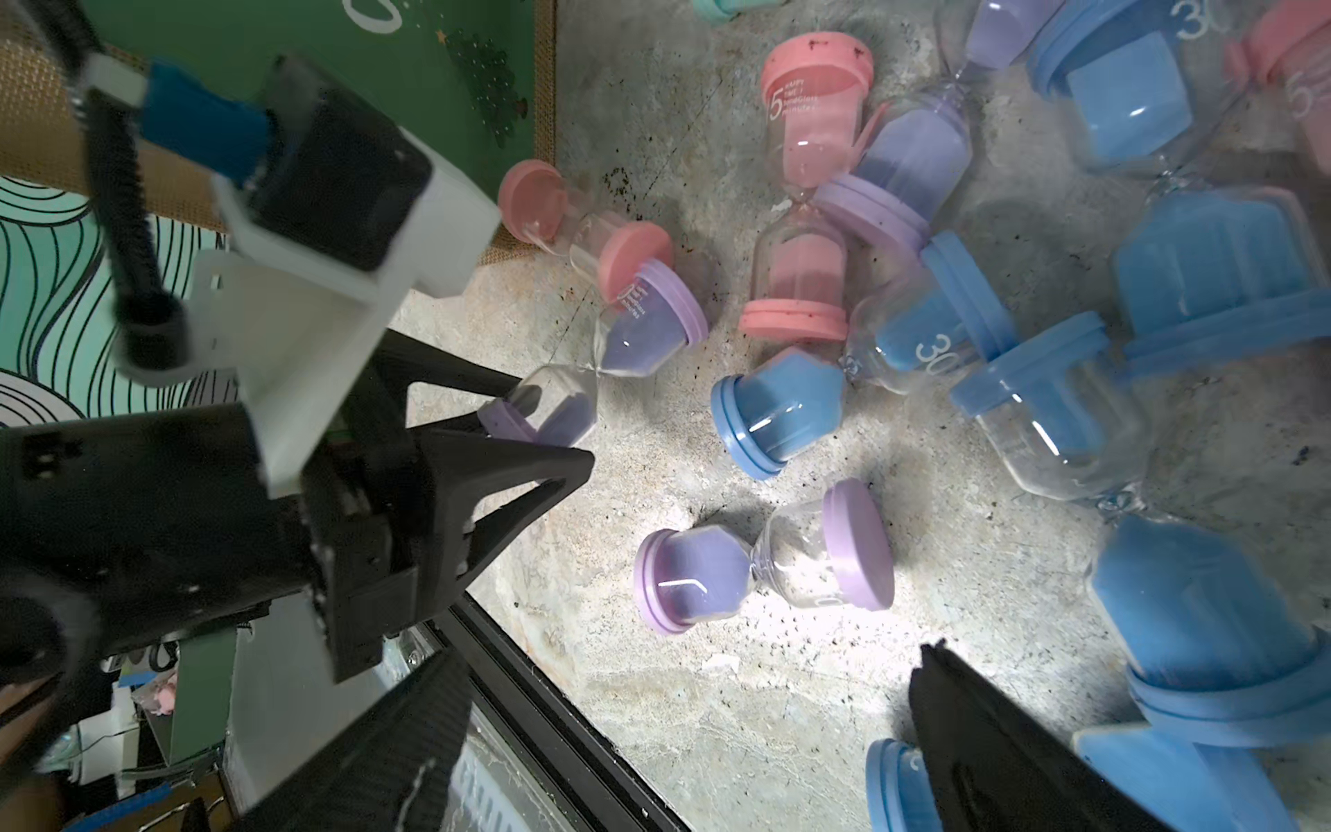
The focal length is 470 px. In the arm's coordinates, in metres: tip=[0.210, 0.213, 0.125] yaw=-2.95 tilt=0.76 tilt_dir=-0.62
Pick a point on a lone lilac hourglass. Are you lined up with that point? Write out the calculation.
Lone lilac hourglass: pixel (764, 561)
Spot straight below the gripper: (814, 575)
Error right in the image ~ -0.020 m
Error up in the image ~ 0.002 m
Image right, in the arm's axes = (cos(yaw), sin(yaw)) = (cos(-2.95), sin(-2.95)) = (-0.982, -0.190)
Image up, in the arm's axes = (-sin(yaw), cos(yaw)) = (0.190, -0.982)
Move = error right * image right + error up * image up = -0.020 * (-0.982, -0.190) + 0.002 * (0.190, -0.982) = (0.020, 0.002) m
New position = tip + move = (0.210, 0.213) + (0.020, 0.002) = (0.230, 0.215) m
Distance to move = sqrt(0.020**2 + 0.002**2) = 0.02010 m
Lined up (within 0.02 m)? 0.02010 >= 0.02, so no
